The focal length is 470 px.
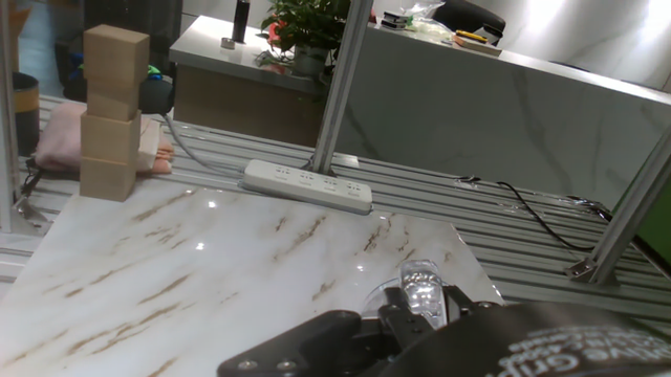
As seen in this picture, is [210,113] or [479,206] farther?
[210,113]

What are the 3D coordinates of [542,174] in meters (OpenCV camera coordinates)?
(0.900, -0.073, 2.139)

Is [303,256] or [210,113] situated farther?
[210,113]

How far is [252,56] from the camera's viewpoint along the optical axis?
216.6 centimetres

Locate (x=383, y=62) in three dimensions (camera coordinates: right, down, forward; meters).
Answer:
(0.163, -0.512, 1.894)

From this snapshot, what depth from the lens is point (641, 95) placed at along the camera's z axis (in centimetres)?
200.4

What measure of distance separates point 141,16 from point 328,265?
2306mm

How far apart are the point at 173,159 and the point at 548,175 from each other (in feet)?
5.897

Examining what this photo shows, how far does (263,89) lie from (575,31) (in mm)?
2269

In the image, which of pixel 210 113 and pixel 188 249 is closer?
pixel 188 249

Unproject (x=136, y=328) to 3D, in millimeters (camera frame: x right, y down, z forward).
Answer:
(-209, 140, 484)

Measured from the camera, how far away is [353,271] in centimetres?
66.1

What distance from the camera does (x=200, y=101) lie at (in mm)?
2134

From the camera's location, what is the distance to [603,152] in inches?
82.71

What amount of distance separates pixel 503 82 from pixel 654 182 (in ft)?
4.176

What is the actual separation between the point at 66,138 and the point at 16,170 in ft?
0.500

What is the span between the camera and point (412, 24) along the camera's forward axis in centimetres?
203.6

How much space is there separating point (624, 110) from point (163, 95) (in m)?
2.157

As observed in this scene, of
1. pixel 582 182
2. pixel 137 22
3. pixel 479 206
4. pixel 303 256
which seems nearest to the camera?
pixel 303 256

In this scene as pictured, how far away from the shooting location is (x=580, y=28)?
317.2 cm

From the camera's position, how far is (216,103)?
2.142 metres

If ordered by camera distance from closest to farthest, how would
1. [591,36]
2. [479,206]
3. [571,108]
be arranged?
[479,206]
[571,108]
[591,36]

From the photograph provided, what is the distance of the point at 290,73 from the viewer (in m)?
2.065
